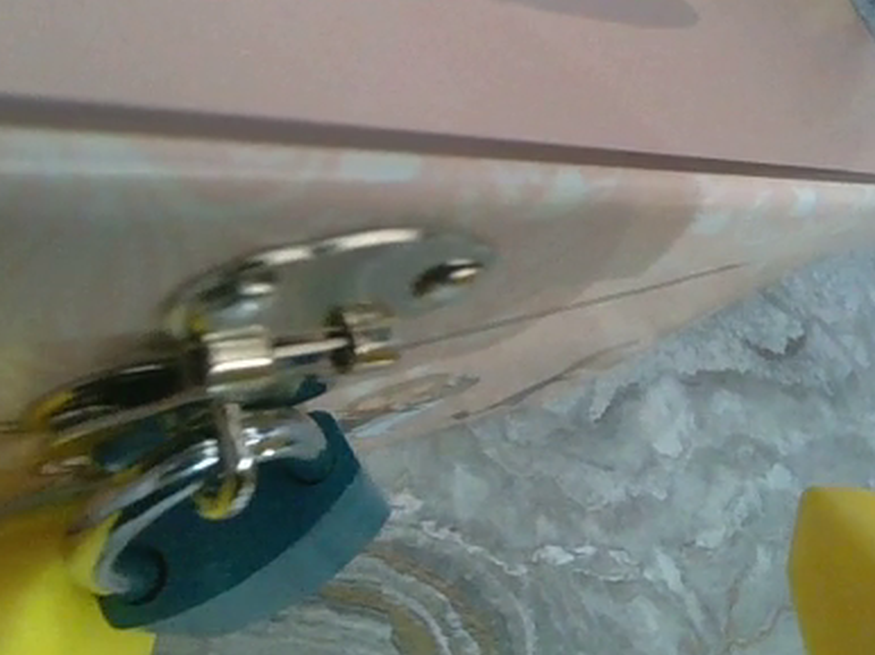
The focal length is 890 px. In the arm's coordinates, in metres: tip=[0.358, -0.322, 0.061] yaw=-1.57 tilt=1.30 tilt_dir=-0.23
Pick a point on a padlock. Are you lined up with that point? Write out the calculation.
Padlock: at (248, 533)
Where the gripper would land, going straight down: (269, 642)
Gap right in the picture ~ -0.028 m
Gap up in the picture ~ -0.009 m, ignoring height (the point only appears above the landing spot because of the viewpoint)
Picture right, in the arm's axes = (cos(yaw), sin(yaw)) = (cos(-1.57), sin(-1.57)) = (0.001, -1.000)
Picture up, in the arm's axes = (-sin(yaw), cos(yaw)) = (1.000, 0.001)
Move = gap right * picture right + gap up * picture up = -0.028 * (0.001, -1.000) + (-0.009) * (1.000, 0.001) = (-0.009, 0.028) m
Goal = tip + move = (0.358, -0.322) + (-0.009, 0.028) = (0.349, -0.294) m
Length of the move = sqrt((-0.009)**2 + 0.028**2) = 0.029 m
Lined up (within 0.02 m)? 0.029 >= 0.02, so no
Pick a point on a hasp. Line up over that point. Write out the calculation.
Hasp: at (323, 295)
Where the gripper would land, going straight down: (269, 642)
Gap right in the picture ~ -0.036 m, ignoring height (the point only appears right of the landing spot because of the viewpoint)
Gap up in the picture ~ -0.002 m
Picture right, in the arm's axes = (cos(yaw), sin(yaw)) = (cos(-1.57), sin(-1.57)) = (0.001, -1.000)
Picture up, in the arm's axes = (-sin(yaw), cos(yaw)) = (1.000, 0.001)
Move = gap right * picture right + gap up * picture up = -0.036 * (0.001, -1.000) + (-0.002) * (1.000, 0.001) = (-0.002, 0.036) m
Goal = tip + move = (0.358, -0.322) + (-0.002, 0.036) = (0.356, -0.286) m
Length of the move = sqrt((-0.002)**2 + 0.036**2) = 0.036 m
Lined up to begin with (within 0.02 m)? 0.036 >= 0.02, so no
